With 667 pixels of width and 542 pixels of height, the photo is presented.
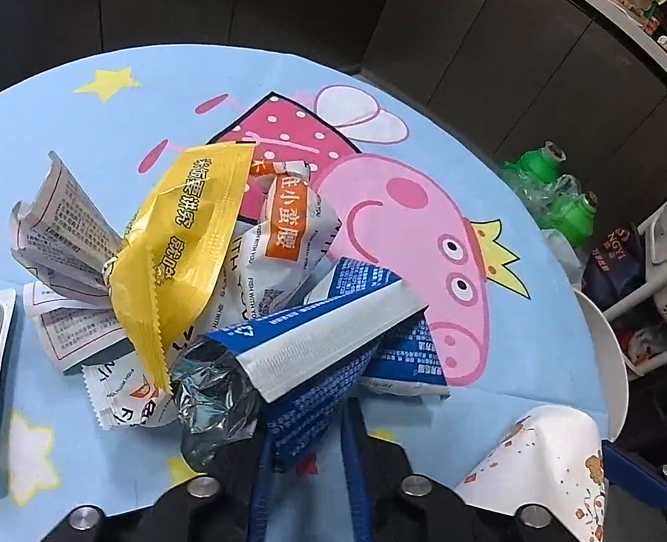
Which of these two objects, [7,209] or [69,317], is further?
[7,209]

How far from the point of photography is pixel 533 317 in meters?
0.23

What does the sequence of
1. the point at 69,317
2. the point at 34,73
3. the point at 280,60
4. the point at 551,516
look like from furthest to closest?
the point at 34,73, the point at 280,60, the point at 69,317, the point at 551,516

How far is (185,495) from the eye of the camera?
66 millimetres

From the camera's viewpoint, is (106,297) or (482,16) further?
(482,16)

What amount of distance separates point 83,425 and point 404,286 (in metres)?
0.14

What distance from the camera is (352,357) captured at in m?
0.12

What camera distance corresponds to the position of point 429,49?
1.21 metres

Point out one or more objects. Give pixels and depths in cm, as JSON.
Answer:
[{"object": "yellow wrapper", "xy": [186, 230], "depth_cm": 14.2}, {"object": "blue-and-white carton", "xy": [320, 351], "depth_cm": 10.8}]

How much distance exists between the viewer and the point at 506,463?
13.0cm

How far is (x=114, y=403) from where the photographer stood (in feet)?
0.43

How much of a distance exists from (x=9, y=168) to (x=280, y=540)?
26.2cm

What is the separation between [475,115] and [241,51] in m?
1.17

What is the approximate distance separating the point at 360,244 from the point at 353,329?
0.10 metres

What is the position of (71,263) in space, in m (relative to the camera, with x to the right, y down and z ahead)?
(-0.089, -0.005, 0.113)

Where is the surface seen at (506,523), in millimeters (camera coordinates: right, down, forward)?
(38, 52, 65)

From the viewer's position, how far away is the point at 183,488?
6.8cm

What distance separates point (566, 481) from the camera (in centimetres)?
12.1
